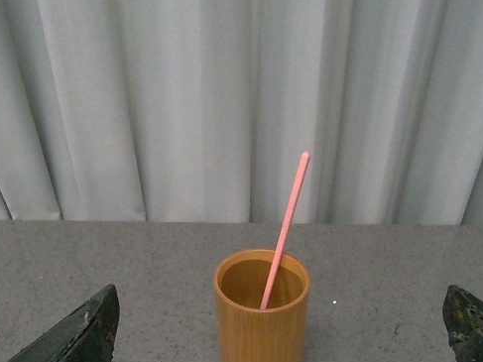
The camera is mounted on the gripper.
From the wrist camera's point of view, how high or low is the cup relative to the gripper's aim?
(A) down 187 mm (B) up 187 mm
(A) down 187 mm

Tell me whether the jaws would still fall short of the cup once pushed 300 mm along their axis.
(A) Yes (B) No
(B) No

